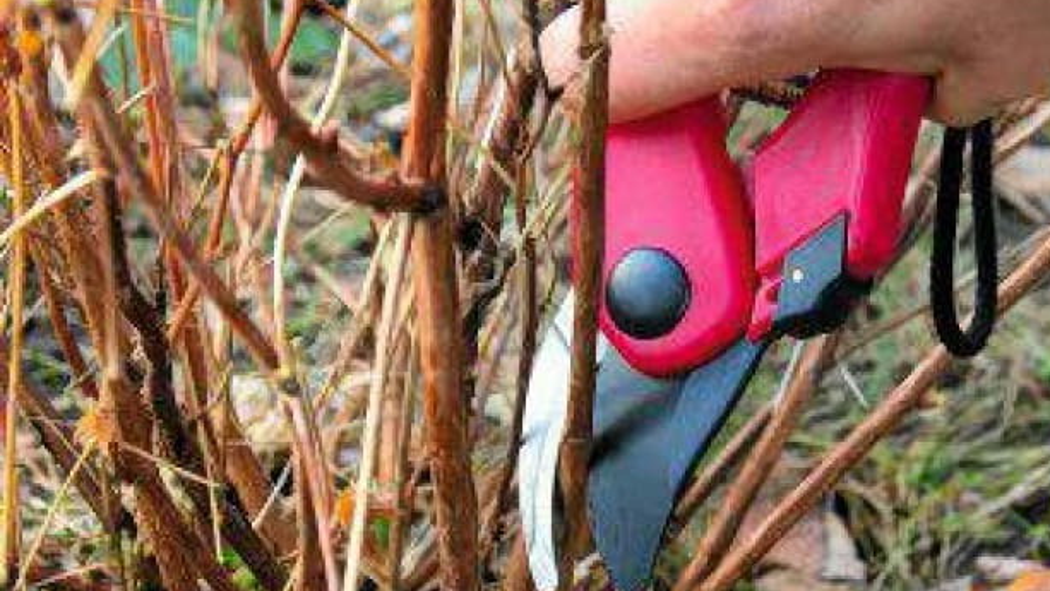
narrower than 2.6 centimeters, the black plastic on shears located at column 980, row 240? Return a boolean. true
